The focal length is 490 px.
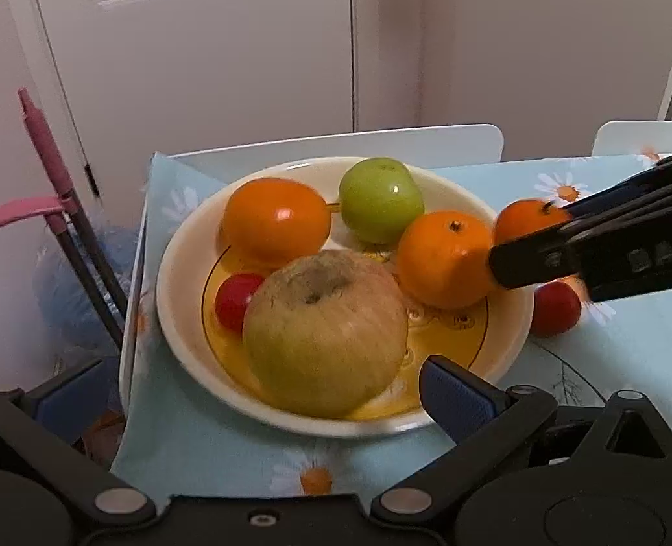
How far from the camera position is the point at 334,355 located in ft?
0.593

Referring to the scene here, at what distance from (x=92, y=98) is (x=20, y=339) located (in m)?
0.638

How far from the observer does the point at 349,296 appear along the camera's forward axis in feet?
0.624

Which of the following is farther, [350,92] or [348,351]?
[350,92]

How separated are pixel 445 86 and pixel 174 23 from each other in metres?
0.673

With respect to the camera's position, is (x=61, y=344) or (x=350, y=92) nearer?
(x=61, y=344)

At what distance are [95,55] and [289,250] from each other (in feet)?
3.466

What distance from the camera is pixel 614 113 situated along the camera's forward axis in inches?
21.96

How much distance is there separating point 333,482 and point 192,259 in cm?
14.7

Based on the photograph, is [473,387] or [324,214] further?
[324,214]

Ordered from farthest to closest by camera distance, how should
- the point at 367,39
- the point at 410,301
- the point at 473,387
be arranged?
the point at 367,39
the point at 410,301
the point at 473,387

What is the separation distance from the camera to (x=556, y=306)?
249mm

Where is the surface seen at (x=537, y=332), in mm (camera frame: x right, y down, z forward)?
(115, 34, 257)

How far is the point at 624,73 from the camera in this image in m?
0.513

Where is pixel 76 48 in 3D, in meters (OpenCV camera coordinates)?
(-0.621, -0.552, 0.967)

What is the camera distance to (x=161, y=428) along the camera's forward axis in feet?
0.672

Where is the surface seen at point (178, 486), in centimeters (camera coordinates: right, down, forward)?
(-6.8, 9.7, 19.4)

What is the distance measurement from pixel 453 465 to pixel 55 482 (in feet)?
0.204

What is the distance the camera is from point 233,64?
1104mm

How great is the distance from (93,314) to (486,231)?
73.8 centimetres

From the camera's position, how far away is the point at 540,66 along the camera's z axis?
707 millimetres

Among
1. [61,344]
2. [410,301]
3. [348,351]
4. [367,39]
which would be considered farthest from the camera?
[367,39]

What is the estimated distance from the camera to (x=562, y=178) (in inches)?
14.56
